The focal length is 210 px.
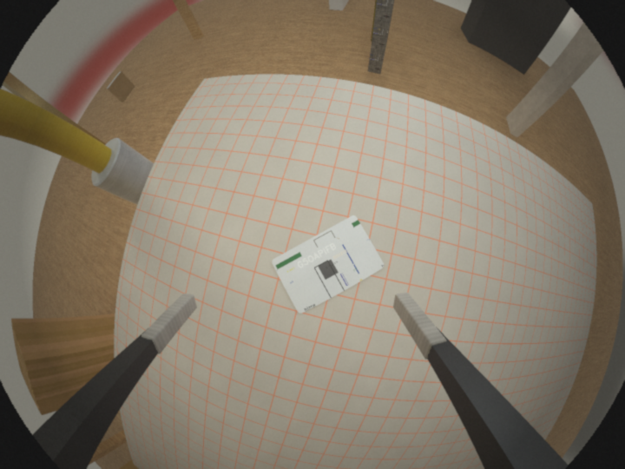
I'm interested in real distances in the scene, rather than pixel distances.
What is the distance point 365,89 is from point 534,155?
0.934 feet

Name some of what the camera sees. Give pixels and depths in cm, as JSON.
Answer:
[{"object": "card", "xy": [327, 264], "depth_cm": 18.3}]

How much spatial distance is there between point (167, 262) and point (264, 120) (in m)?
0.19

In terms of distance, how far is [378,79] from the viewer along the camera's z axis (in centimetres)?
115.1

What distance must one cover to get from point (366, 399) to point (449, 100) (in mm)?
1712

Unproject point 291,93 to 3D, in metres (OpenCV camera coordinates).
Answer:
(-0.026, -0.175, 0.226)

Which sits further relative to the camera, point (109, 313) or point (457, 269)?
point (109, 313)

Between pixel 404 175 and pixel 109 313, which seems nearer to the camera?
pixel 404 175

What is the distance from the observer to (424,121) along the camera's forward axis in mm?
205

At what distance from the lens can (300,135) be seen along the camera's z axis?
21.1 cm

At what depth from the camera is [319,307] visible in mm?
178

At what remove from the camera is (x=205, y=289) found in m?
0.19

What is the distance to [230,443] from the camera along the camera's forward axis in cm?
15.2

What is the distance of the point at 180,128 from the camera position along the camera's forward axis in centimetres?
23.2

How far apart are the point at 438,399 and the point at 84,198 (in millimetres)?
2671

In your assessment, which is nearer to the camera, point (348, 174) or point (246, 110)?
point (348, 174)

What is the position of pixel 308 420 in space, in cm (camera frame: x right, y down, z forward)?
(-0.4, 18.4, 15.6)

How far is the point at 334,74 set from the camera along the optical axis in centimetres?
118.2
